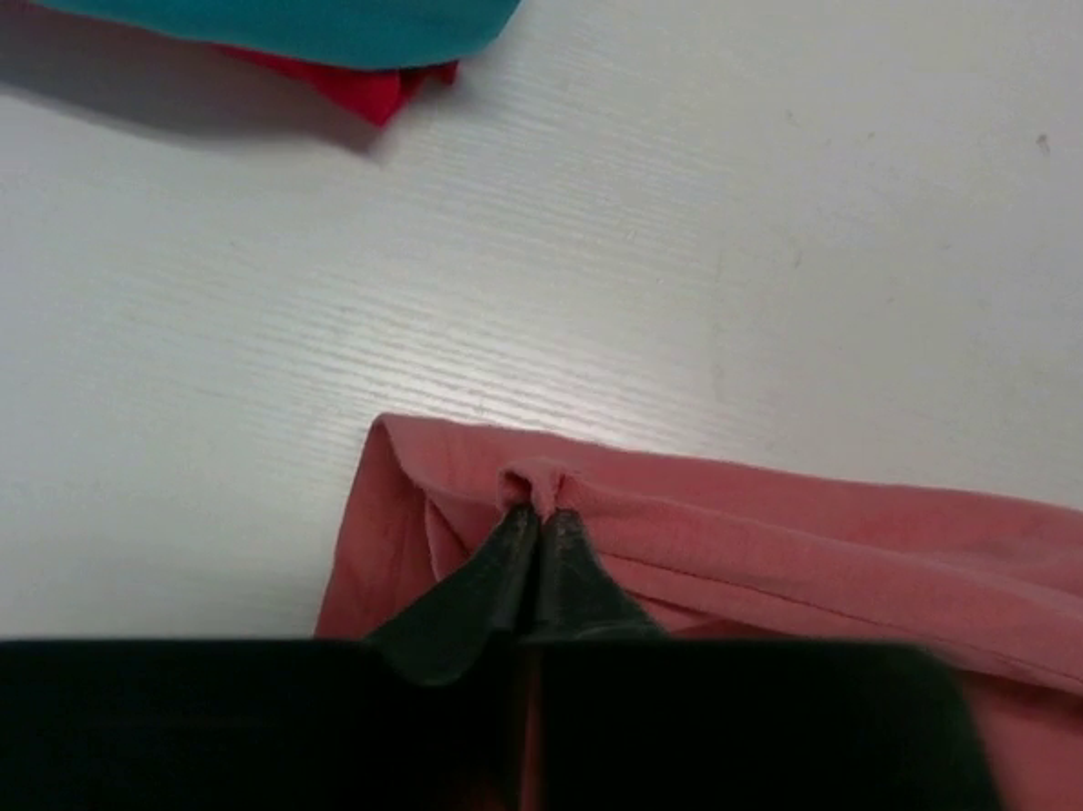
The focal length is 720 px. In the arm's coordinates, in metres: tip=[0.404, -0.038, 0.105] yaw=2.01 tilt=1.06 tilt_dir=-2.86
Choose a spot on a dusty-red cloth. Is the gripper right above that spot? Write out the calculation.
Dusty-red cloth: at (1040, 596)
Going straight down, the gripper lands at: (481, 535)
Gap right in the picture: about 0.189 m
Gap up in the picture: about -0.021 m
Picture right, in the arm's axes = (cos(yaw), sin(yaw)) = (cos(2.01), sin(2.01)) = (-0.425, 0.905)
Picture up, in the arm's axes = (-sin(yaw), cos(yaw)) = (-0.905, -0.425)
Move = gap right * picture right + gap up * picture up = 0.189 * (-0.425, 0.905) + (-0.021) * (-0.905, -0.425) = (-0.061, 0.180) m
Goal = tip + move = (0.404, -0.038) + (-0.061, 0.180) = (0.343, 0.142) m
Distance to move = sqrt((-0.061)^2 + 0.180^2) = 0.190 m
Lined up (within 0.02 m)? 0.190 >= 0.02, so no
